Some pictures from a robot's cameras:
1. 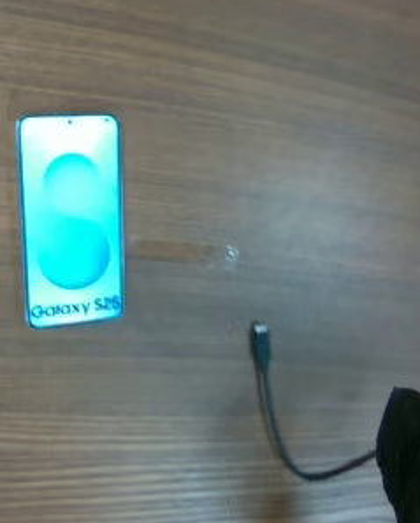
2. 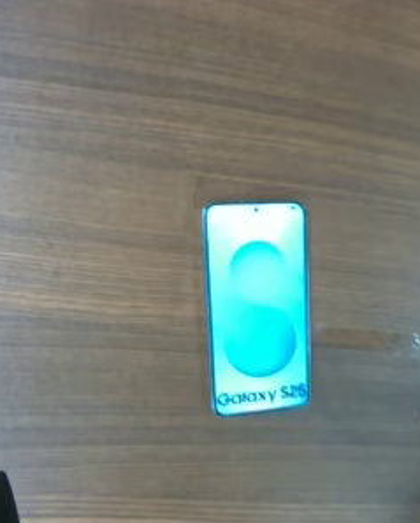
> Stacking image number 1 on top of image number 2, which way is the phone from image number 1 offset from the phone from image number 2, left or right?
left
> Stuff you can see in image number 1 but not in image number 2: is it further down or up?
down
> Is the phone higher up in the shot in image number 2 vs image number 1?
no
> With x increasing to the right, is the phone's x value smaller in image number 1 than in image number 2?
yes
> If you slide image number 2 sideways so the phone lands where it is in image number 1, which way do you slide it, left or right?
left
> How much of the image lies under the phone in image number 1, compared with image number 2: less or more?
more
